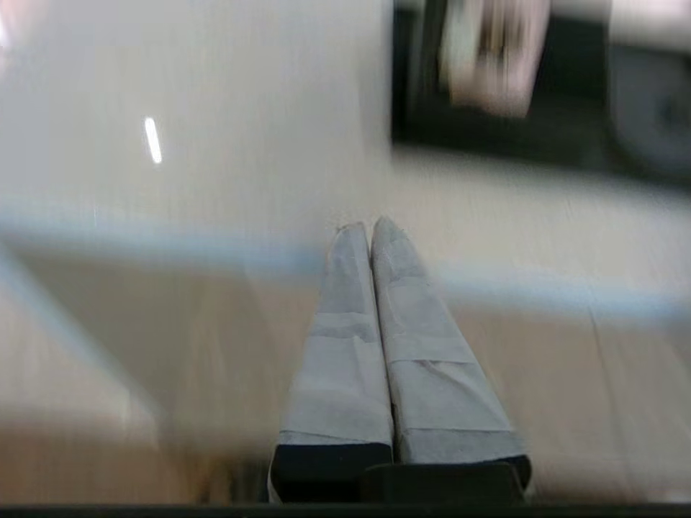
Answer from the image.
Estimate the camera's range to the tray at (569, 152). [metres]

0.426 meters

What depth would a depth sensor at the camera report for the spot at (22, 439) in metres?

0.995 meters

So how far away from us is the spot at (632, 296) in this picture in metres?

0.396 meters

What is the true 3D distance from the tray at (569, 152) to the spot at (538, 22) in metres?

0.116 meters

